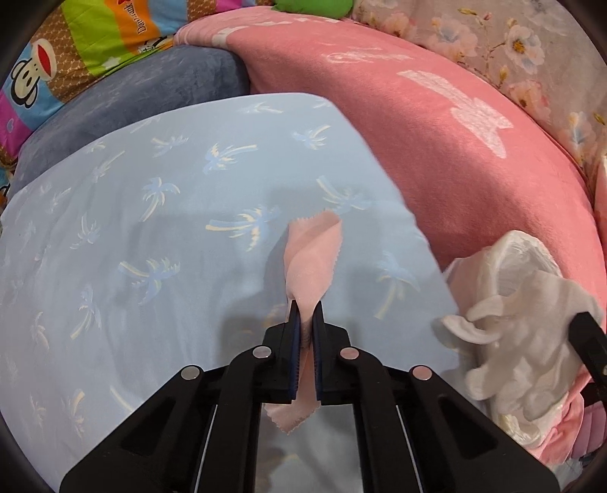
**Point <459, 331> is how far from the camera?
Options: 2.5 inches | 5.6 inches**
5.6 inches

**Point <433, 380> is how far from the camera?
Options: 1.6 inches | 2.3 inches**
2.3 inches

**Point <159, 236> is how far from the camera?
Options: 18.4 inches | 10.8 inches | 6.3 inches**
6.3 inches

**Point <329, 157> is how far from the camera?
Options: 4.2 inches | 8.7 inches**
8.7 inches

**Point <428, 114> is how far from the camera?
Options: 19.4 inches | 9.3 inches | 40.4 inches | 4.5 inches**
9.3 inches

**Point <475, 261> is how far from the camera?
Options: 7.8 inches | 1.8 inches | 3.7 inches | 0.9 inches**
7.8 inches

